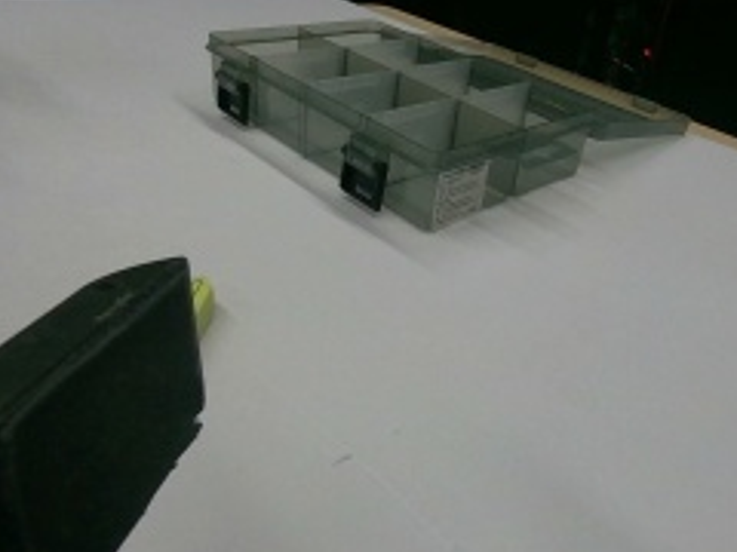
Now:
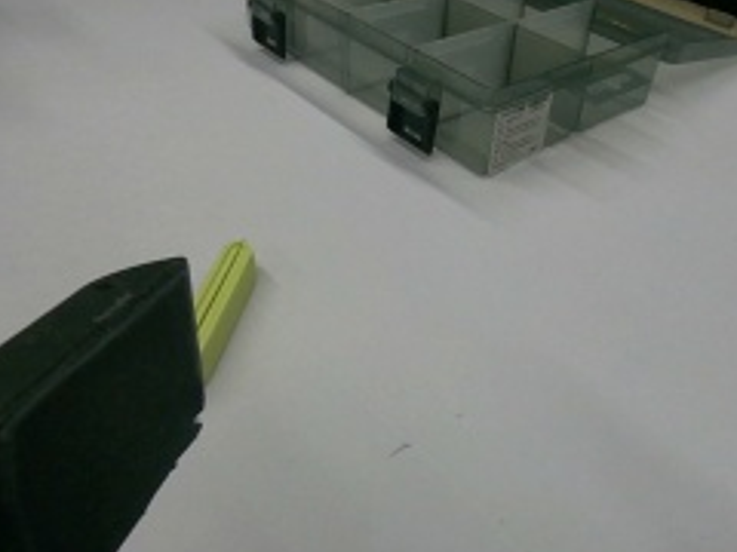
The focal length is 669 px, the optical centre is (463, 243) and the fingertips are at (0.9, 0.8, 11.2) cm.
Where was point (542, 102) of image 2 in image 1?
[480, 167]
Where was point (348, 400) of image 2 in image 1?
[296, 417]
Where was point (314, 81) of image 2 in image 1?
[274, 146]
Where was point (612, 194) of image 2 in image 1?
[544, 251]
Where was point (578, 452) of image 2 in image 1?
[505, 467]
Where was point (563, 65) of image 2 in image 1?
[499, 136]
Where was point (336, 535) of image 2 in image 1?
[280, 532]
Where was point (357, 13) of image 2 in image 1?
[316, 85]
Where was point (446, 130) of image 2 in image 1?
[394, 191]
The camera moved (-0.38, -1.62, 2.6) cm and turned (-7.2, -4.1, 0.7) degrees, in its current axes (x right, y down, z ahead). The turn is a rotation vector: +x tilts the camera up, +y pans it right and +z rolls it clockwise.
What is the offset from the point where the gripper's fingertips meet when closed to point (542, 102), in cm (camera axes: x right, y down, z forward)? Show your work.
Same point in image 1: (480, 167)
Lens distortion: small
Without the rotation = (480, 167) rotated by (7.2, 4.1, -0.7) degrees = (528, 79)
Shift in y = 79 − 102 = -23 px
Pixels from centre = 79 − 243 = -164 px
Depth = (focal length × move down − pixels from centre × move ahead) / shift = (669 × (-1.62) − (-164) × 2.6) / (-23) = (-1083.78 − (-426.4)) / (-23) = -657.38 / (-23) = 28.6 cm
Right of the camera = (x − centre x) × depth / focal length = (542 − 463) × 28.6 / 669 = 3.4 cm
Down from the camera = (y − centre y) × depth / focal length = (102 − 243) × 28.6 / 669 = -6.0 cm
From the fingertips = (right, down, depth) − fingertips = (3.4, -6.0, 28.6) − (0.9, 0.8, 11.2) = (2.5, -6.8, 17.4) cm
Is that point where the fingertips would close? no
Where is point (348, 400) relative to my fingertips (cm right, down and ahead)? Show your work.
Same point in image 1: (296, 417)
Lens distortion: small
Without the rotation = (296, 417) rotated by (7.2, 4.1, -0.7) degrees = (351, 329)
Shift in y = 329 − 400 = -71 px
Pixels from centre = 329 − 243 = 86 px
Depth = (focal length × move down − pixels from centre × move ahead) / shift = (669 × (-1.62) − 86 × 2.6) / (-71) = (-1083.78 − 223.6) / (-71) = -1307.38 / (-71) = 18.4 cm
Right of the camera = (x − centre x) × depth / focal length = (348 − 463) × 18.4 / 669 = -3.2 cm
Down from the camera = (y − centre y) × depth / focal length = (400 − 243) × 18.4 / 669 = 4.3 cm
From the fingertips = (right, down, depth) − fingertips = (-3.2, 4.3, 18.4) − (0.9, 0.8, 11.2) = (-4.1, 3.5, 7.2) cm
Is that point where the fingertips would close? no
